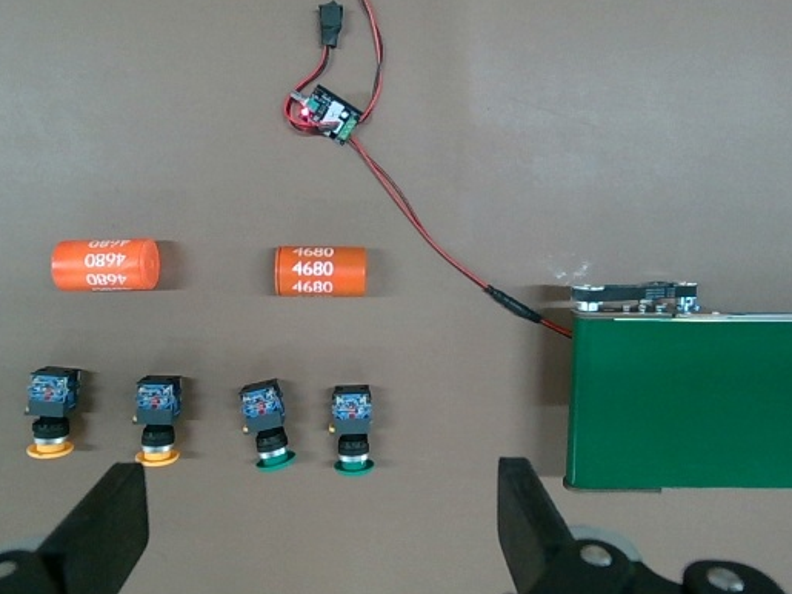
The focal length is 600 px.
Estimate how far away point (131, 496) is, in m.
0.140
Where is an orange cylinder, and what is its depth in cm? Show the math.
Location: (83, 263)
Edge pixels: (51, 264), (159, 264)
Apparent size = 159 − 51 = 108 px
True size ≈ 8.9 cm
Distance from the camera = focal length × true size ÷ apparent size = 600 × 8.9 ÷ 108 = 49.4 cm
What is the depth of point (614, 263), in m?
0.565
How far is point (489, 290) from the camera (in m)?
0.563
